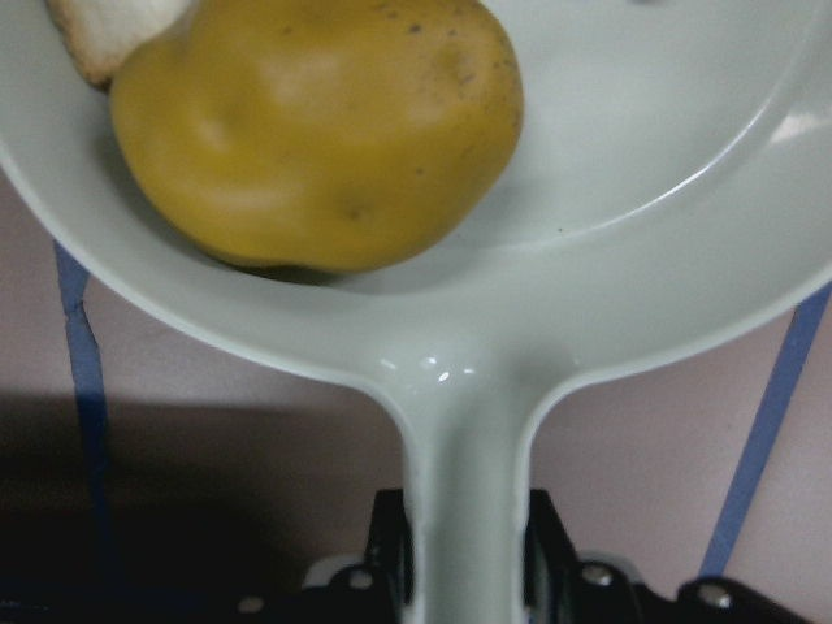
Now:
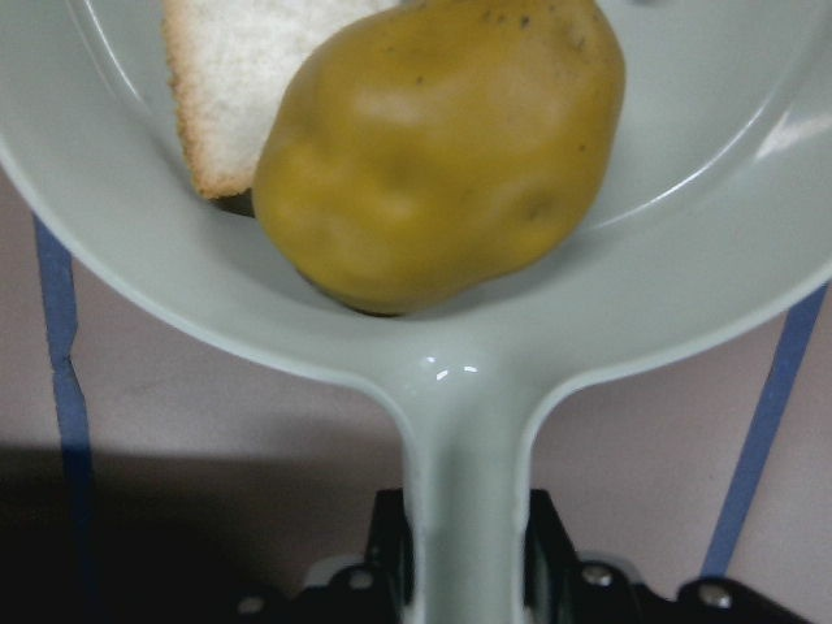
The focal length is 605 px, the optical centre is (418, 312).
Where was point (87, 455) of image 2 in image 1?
[102, 404]
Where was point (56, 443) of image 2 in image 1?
[70, 392]
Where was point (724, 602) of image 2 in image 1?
on the gripper
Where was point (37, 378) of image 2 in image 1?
[49, 325]
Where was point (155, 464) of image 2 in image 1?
[169, 413]
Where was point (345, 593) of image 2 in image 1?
on the gripper
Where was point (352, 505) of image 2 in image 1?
[367, 454]
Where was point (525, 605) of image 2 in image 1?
on the gripper
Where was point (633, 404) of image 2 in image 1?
hidden
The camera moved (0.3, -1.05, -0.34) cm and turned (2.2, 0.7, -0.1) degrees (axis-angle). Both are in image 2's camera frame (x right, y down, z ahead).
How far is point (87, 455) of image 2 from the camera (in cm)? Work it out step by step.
Same point in image 1: (102, 404)
Lens distortion: small
With the camera's turn undone = (102, 404) rotated by (-2.2, -0.7, 0.1) degrees = (90, 428)
Disparity in y = 428 - 455 = -27 px
Pixels from centre = 428 - 312 = 116 px
Depth = (focal length * move down - pixels from centre * move ahead) / disparity = (605 * (-1.05) - 116 * (-0.34)) / (-27) = (-635.25 - (-39.44)) / (-27) = -595.81 / (-27) = 22.1 cm
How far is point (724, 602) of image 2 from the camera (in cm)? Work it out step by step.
Same point in image 1: it moves with the camera, so can't triangulate
Estimated depth ≈ 10.2 cm
